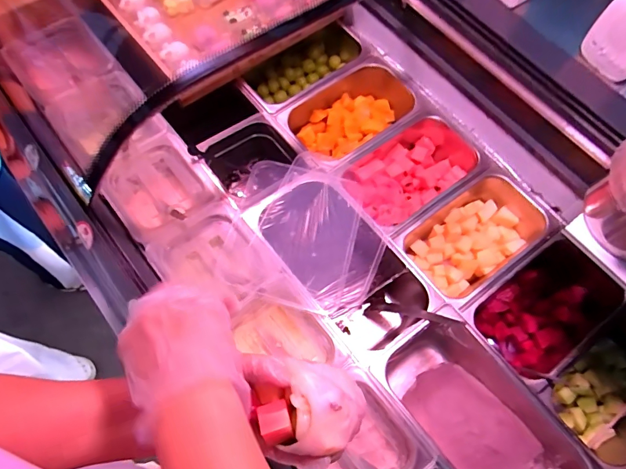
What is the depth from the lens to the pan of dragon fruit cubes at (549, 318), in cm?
66.4
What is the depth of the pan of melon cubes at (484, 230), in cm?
70.0
